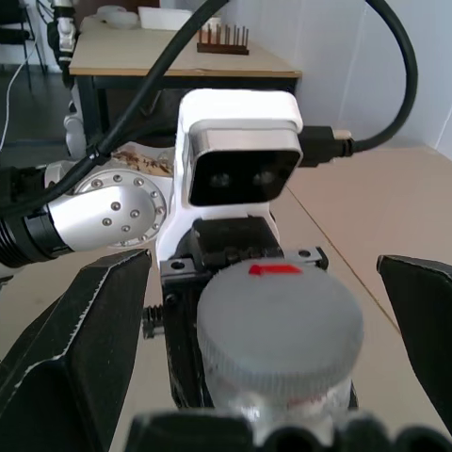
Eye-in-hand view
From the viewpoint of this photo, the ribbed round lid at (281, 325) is 9.5 cm away.
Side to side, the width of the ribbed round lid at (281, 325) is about 4.3 cm.
